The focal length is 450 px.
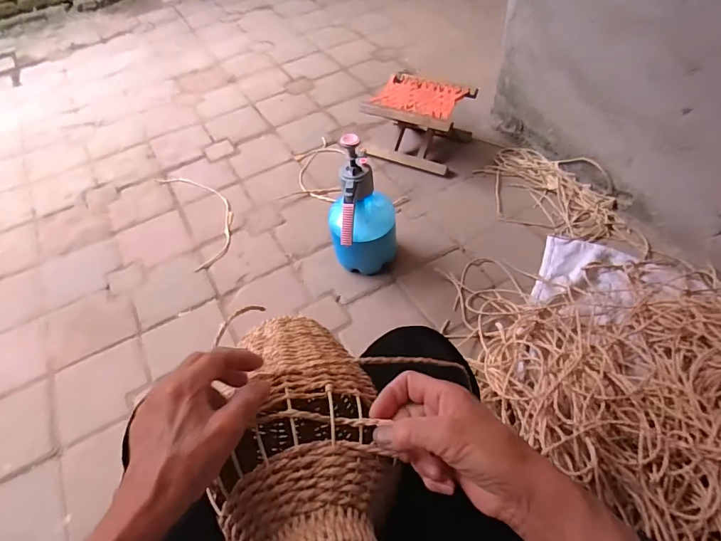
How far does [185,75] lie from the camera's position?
6.355 ft

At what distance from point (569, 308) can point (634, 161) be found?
1.447 feet

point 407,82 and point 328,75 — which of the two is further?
point 328,75

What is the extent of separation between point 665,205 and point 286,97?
1.342 m

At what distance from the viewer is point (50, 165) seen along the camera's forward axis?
62.69 inches

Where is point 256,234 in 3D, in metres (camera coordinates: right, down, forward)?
(-0.303, -0.104, 1.294)

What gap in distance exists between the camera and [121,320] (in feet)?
3.685

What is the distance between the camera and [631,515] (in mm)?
752

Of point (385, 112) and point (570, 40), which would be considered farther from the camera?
point (385, 112)

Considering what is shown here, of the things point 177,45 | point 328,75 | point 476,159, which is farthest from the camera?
point 177,45

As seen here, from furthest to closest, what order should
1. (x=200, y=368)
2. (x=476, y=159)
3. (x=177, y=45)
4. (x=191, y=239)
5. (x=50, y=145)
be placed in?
(x=177, y=45) > (x=50, y=145) > (x=476, y=159) > (x=191, y=239) > (x=200, y=368)

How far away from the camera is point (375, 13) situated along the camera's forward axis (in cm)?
231.1

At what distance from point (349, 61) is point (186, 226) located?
3.846ft

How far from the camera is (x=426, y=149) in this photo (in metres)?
1.423

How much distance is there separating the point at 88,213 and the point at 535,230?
1.352 meters

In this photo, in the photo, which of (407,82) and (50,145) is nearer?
(407,82)

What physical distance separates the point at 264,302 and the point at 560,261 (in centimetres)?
76.5

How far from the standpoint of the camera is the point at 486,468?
0.964 feet

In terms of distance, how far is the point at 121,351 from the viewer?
107.1 cm

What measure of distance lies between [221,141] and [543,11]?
3.632 feet

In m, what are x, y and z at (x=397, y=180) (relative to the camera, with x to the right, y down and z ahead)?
(0.116, -0.284, 1.407)

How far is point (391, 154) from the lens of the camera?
1459 millimetres

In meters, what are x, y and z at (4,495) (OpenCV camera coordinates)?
(-0.710, 0.448, 0.889)
